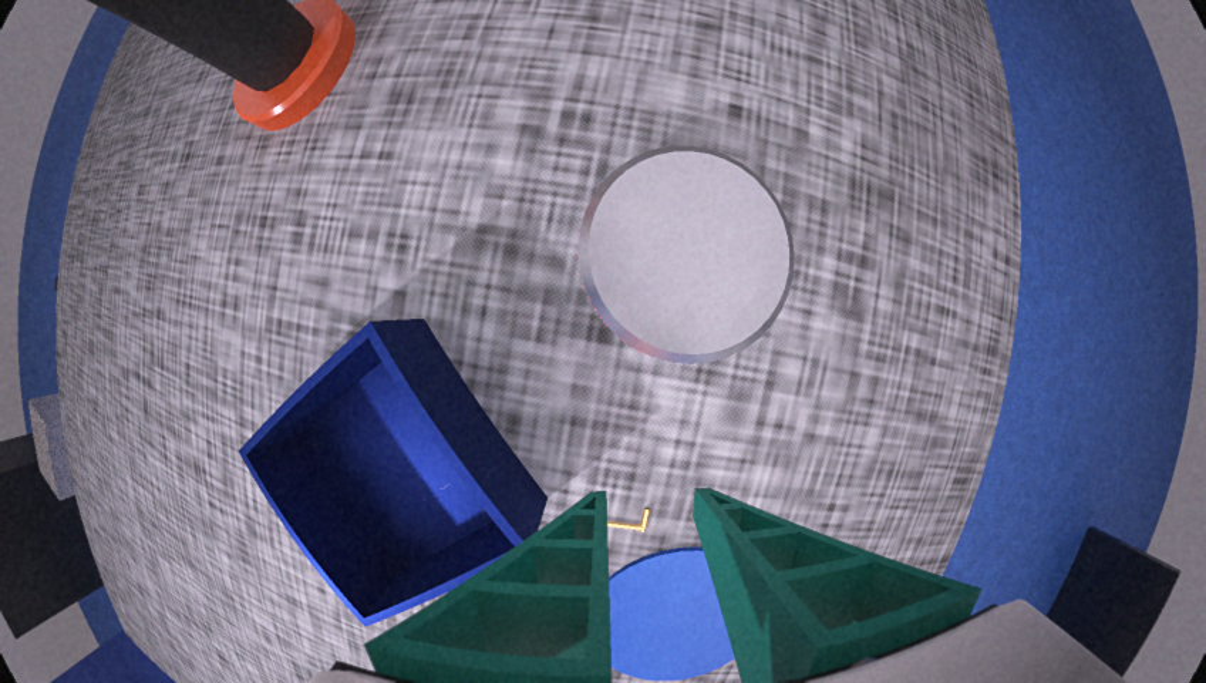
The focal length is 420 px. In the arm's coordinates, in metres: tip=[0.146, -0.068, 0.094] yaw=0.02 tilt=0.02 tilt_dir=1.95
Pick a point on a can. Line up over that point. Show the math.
Can: pixel (686, 255)
Going straight down, the gripper lands at: (634, 433)
Error right in the image ≈ 0.017 m
Error up in the image ≈ 0.076 m
Image right, in the arm's axes = (cos(yaw), sin(yaw)) = (cos(0.02), sin(0.02)) = (1.000, 0.020)
Image up, in the arm's axes = (-sin(yaw), cos(yaw)) = (-0.020, 1.000)
Move = error right * image right + error up * image up = 0.017 * (1.000, 0.020) + 0.076 * (-0.020, 1.000) = (0.015, 0.076) m
New position = tip + move = (0.146, -0.068) + (0.015, 0.076) = (0.161, 0.008) m
Length of the move = sqrt(0.015^2 + 0.076^2) = 0.077 m
Lined up before moving (within 0.02 m)? 0.077 >= 0.02, so no
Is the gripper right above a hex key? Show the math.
Hex key: pixel (633, 525)
Going straight down, the gripper lands at: (634, 433)
Error right in the image ≈ 0.000 m
Error up in the image ≈ -0.047 m
Image right, in the arm's axes = (cos(yaw), sin(yaw)) = (cos(0.02), sin(0.02)) = (1.000, 0.020)
Image up, in the arm's axes = (-sin(yaw), cos(yaw)) = (-0.020, 1.000)
Move = error right * image right + error up * image up = 0.000 * (1.000, 0.020) + (-0.047) * (-0.020, 1.000) = (0.001, -0.047) m
New position = tip + move = (0.146, -0.068) + (0.001, -0.047) = (0.147, -0.115) m
Length of the move = sqrt(0.001^2 + (-0.047)^2) = 0.047 m
Lined up (within 0.02 m)? 0.047 >= 0.02, so no
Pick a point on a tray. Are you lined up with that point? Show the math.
Tray: pixel (391, 473)
Going straight down, the gripper lands at: (634, 433)
Error right in the image ≈ -0.123 m
Error up in the image ≈ -0.025 m
Image right, in the arm's axes = (cos(yaw), sin(yaw)) = (cos(0.02), sin(0.02)) = (1.000, 0.020)
Image up, in the arm's axes = (-sin(yaw), cos(yaw)) = (-0.020, 1.000)
Move = error right * image right + error up * image up = -0.123 * (1.000, 0.020) + (-0.025) * (-0.020, 1.000) = (-0.122, -0.027) m
New position = tip + move = (0.146, -0.068) + (-0.122, -0.027) = (0.024, -0.095) m
Length of the move = sqrt((-0.122)^2 + (-0.027)^2) = 0.125 m
Lined up (within 0.02 m)? 0.125 >= 0.02, so no
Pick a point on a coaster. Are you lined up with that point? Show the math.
Coaster: pixel (667, 618)
Going straight down, the gripper lands at: (634, 433)
Error right in the image ≈ 0.020 m
Error up in the image ≈ -0.108 m
Image right, in the arm's axes = (cos(yaw), sin(yaw)) = (cos(0.02), sin(0.02)) = (1.000, 0.020)
Image up, in the arm's axes = (-sin(yaw), cos(yaw)) = (-0.020, 1.000)
Move = error right * image right + error up * image up = 0.020 * (1.000, 0.020) + (-0.108) * (-0.020, 1.000) = (0.022, -0.108) m
New position = tip + move = (0.146, -0.068) + (0.022, -0.108) = (0.168, -0.176) m
Length of the move = sqrt(0.022^2 + (-0.108)^2) = 0.110 m
Lined up (within 0.02 m)? 0.110 >= 0.02, so no
